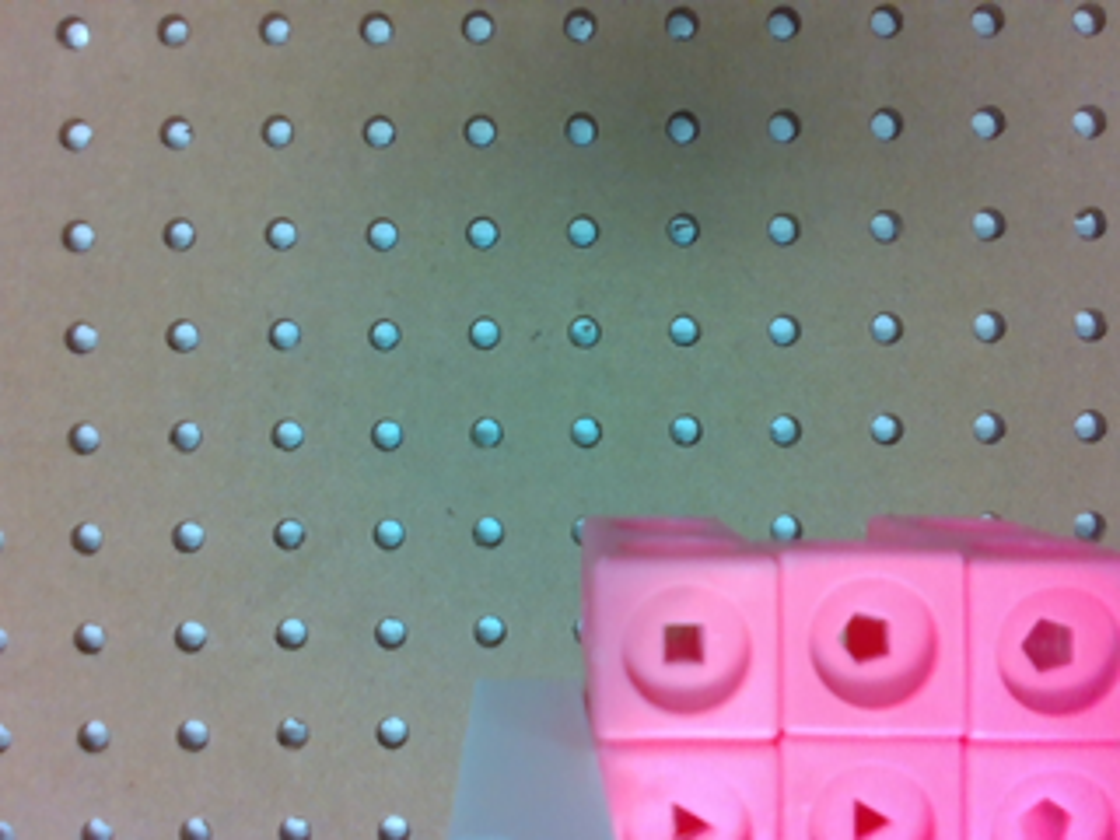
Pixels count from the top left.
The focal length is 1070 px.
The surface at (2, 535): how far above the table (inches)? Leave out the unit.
0
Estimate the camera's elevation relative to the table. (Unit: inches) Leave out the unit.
11
